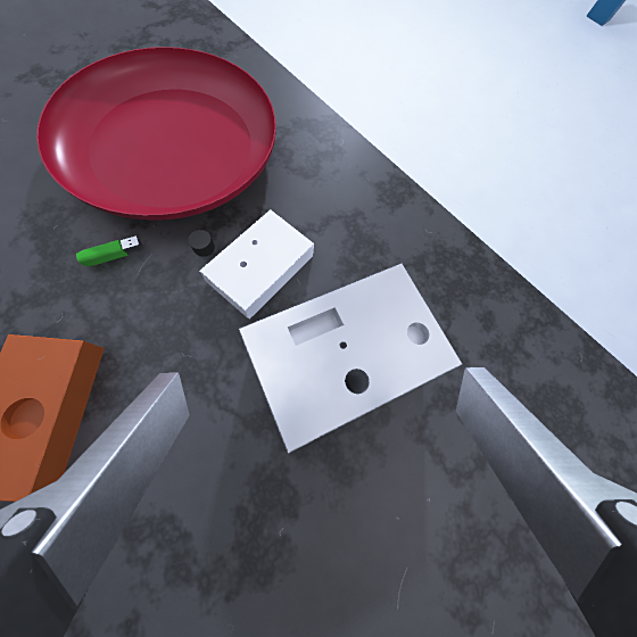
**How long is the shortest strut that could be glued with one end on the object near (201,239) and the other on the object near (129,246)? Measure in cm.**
approximately 3.6 cm

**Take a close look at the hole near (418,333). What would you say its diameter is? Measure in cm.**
approximately 1.3 cm

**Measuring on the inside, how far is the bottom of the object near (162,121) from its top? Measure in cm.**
approximately 2.1 cm

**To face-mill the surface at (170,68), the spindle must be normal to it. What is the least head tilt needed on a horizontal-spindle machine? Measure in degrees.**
approximately 53°

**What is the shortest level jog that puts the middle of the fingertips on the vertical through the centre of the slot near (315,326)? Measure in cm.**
approximately 4.0 cm

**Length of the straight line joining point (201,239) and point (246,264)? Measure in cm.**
approximately 4.2 cm

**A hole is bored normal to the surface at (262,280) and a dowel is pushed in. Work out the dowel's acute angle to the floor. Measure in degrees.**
approximately 90°

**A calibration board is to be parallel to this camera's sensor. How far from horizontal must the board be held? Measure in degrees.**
approximately 19°

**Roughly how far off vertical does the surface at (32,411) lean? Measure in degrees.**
approximately 90°

